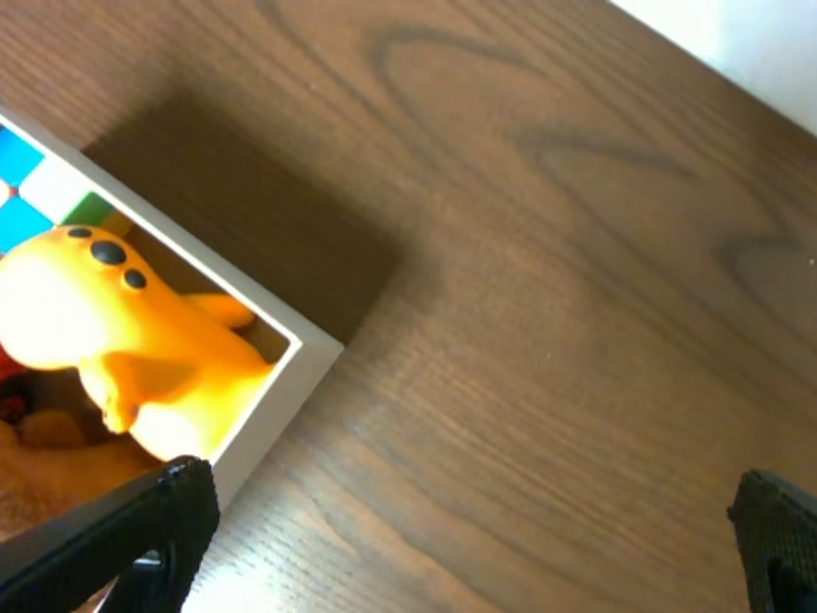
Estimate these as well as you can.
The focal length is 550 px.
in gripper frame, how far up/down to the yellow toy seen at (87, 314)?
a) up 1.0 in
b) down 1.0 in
b) down 1.0 in
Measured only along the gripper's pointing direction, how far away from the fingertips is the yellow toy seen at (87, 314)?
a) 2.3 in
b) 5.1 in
b) 5.1 in
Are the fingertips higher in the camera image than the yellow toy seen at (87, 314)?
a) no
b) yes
a) no
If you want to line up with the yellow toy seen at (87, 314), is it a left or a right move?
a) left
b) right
a) left
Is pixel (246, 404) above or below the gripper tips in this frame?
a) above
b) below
a) above
